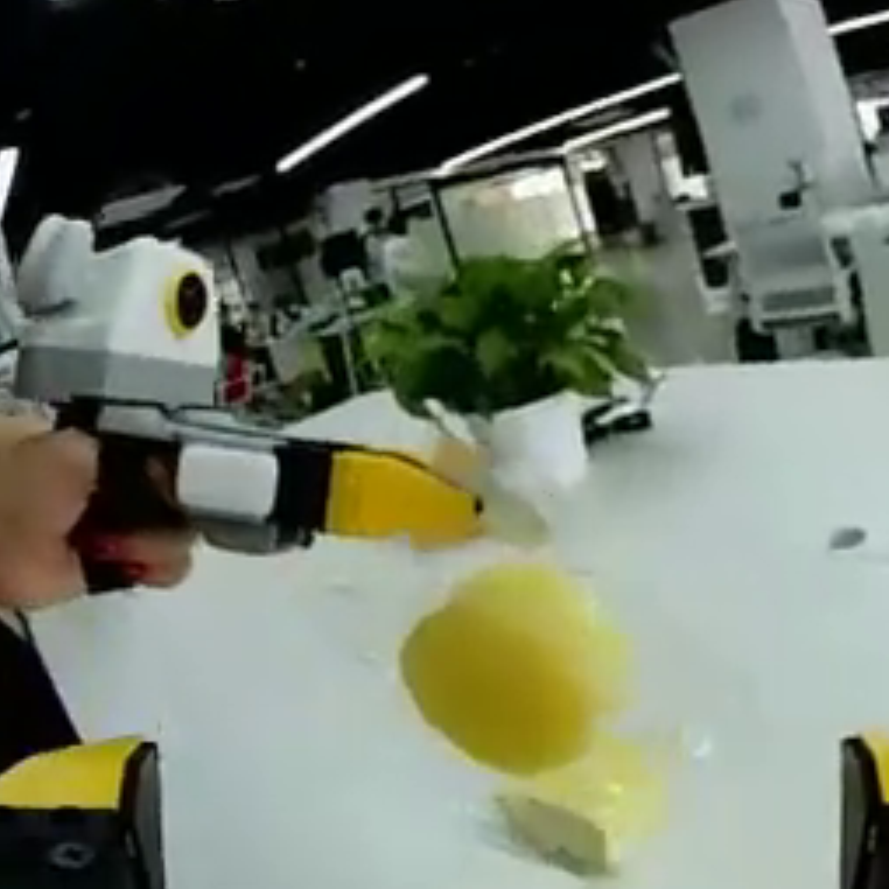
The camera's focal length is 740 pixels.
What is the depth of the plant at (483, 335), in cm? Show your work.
True span ≈ 33.3 cm
Edge pixels: (374, 356), (625, 310)
Span in pixels = √((625 − 374)² + (356 − 310)²) = 255 px
Distance = focal length × true span ÷ span in pixels = 740 × 33.3 ÷ 255 = 96.6 cm
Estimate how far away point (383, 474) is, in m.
0.235
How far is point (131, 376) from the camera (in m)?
0.241
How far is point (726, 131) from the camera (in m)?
5.012
